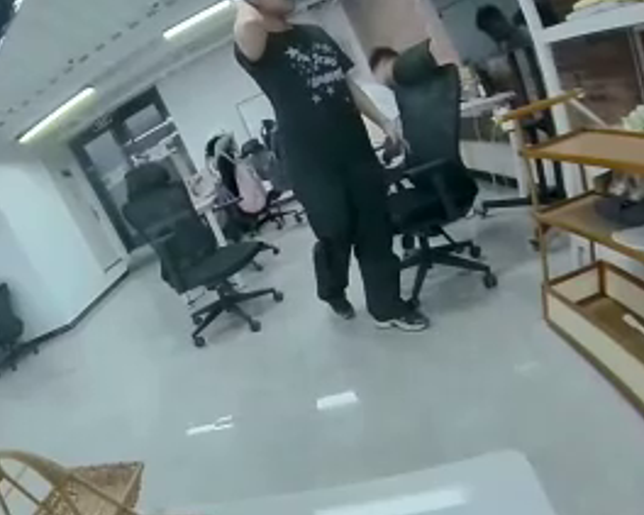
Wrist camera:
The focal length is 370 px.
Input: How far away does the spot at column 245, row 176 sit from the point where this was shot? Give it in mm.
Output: about 3086 mm
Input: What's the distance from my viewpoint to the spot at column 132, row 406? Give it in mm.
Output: about 1691 mm
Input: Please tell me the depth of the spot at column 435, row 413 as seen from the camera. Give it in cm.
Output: about 121.5 cm
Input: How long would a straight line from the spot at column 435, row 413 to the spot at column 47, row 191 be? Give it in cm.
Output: about 490.1 cm
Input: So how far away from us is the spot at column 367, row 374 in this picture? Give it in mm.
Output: about 1497 mm
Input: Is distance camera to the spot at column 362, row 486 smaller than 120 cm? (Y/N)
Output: Y
